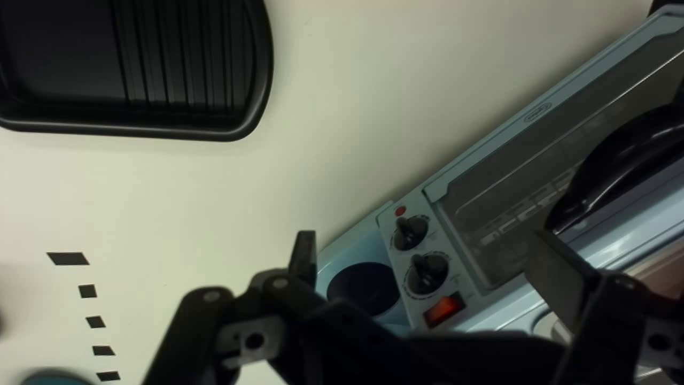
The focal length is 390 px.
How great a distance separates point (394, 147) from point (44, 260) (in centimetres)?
40.0

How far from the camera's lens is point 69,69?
336 millimetres

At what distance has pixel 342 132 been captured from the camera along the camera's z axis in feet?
1.270

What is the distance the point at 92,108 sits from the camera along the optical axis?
351mm

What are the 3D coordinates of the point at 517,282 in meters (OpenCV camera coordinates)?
(0.110, 0.056, 0.248)

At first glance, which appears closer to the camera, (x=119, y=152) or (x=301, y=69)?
(x=301, y=69)

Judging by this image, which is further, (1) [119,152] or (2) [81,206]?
(2) [81,206]

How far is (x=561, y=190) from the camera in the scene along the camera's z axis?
28.2cm

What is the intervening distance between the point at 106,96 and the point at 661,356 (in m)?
0.406

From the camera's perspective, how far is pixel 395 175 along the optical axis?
0.415m

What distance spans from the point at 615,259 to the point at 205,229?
369 mm

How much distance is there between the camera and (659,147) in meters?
0.227

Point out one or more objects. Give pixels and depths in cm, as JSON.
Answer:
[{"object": "red switch", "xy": [445, 310], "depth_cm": 26.6}]

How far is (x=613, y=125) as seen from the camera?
28.9cm

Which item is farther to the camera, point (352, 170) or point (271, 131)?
point (352, 170)

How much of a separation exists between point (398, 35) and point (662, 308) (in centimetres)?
29.6

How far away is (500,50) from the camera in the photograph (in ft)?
1.187

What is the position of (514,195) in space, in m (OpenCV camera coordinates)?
(0.134, 0.001, 0.308)
